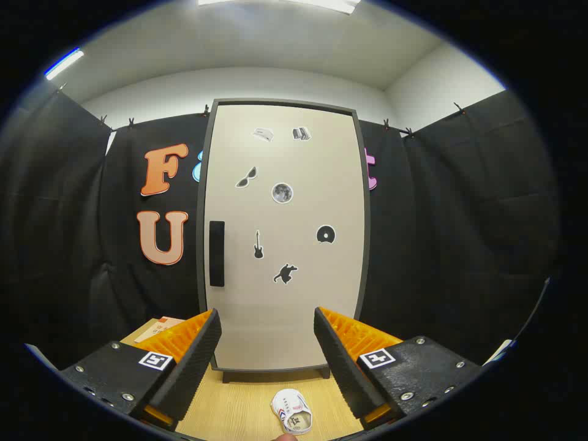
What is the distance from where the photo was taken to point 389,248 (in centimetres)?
85.8

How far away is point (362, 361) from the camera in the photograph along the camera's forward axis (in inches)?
2.48

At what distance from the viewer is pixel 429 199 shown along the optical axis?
2.734 ft

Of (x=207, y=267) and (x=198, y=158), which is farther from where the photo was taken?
(x=198, y=158)

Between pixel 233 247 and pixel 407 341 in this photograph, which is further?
pixel 233 247

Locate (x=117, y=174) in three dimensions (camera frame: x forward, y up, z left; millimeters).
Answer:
(686, 285, 866)

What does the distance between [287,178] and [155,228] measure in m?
0.710

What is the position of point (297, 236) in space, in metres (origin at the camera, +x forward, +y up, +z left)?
(0.330, -0.031, -0.007)

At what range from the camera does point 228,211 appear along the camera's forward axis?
0.308 metres

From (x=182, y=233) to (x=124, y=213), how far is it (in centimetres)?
35.1

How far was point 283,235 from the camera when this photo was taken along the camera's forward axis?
0.325 meters

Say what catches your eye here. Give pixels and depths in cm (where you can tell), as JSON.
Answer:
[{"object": "shoe cabinet", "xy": [282, 239], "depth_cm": 32.4}, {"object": "small white shoe", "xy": [291, 411]}, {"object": "guitar", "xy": [257, 246], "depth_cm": 31.5}, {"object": "dark vertical handle", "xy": [217, 253], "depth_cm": 30.1}, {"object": "moon-like disc", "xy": [282, 192], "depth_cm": 32.9}, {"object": "wooden table", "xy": [239, 407]}]

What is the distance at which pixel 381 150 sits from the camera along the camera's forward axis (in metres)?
0.901

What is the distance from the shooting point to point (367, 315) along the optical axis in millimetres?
823

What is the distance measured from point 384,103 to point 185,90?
4.201ft

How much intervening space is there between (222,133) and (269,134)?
3.35 inches

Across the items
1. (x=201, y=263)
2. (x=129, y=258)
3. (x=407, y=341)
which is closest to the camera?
(x=407, y=341)

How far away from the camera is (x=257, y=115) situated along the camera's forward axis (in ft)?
1.079
